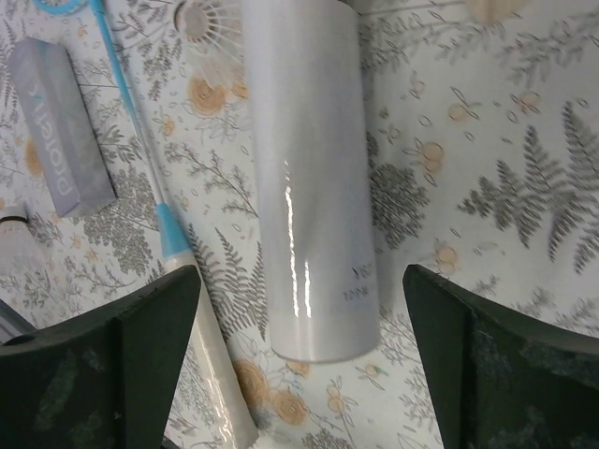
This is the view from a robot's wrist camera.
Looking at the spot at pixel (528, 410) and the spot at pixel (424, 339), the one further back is the spot at pixel (424, 339).
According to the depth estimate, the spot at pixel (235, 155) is 0.278 meters from the camera.
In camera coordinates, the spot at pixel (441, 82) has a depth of 0.201 meters.
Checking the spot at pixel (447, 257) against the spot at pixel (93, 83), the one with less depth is the spot at pixel (447, 257).
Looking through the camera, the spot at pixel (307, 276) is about 0.186 meters away.
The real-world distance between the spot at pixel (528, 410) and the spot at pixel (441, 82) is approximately 0.179 meters.
